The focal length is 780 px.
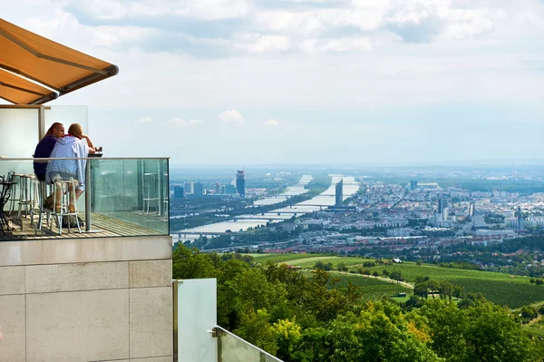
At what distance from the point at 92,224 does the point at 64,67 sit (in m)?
2.39

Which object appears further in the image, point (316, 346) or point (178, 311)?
point (316, 346)

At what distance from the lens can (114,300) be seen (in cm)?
974

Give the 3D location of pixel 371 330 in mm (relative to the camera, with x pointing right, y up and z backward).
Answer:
(6088, -9174, -48062)

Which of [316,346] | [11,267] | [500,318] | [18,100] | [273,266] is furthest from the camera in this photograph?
[273,266]

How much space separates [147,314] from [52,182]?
6.91 ft

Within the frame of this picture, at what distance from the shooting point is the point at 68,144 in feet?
34.1

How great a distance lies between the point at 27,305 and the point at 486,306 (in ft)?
182

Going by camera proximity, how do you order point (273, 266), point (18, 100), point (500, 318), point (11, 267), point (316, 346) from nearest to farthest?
point (11, 267) → point (18, 100) → point (316, 346) → point (500, 318) → point (273, 266)

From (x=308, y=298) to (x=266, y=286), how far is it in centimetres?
1035

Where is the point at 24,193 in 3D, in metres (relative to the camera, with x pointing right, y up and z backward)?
(-3.20, -0.16, -10.15)

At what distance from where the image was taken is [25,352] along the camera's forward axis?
9.37m

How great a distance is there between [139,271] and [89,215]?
97 cm

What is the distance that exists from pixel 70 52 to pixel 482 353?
5365 cm

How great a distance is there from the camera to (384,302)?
2574 inches

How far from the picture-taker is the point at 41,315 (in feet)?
31.0

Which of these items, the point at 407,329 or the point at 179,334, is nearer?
the point at 179,334

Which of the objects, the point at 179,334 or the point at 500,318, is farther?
the point at 500,318

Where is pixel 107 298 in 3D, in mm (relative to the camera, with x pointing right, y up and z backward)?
(-2041, -1450, -9719)

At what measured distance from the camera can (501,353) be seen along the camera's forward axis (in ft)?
186

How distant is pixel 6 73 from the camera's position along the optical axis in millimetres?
12680

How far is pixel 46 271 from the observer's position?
9.45 metres

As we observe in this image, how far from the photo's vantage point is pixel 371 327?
48.3 meters
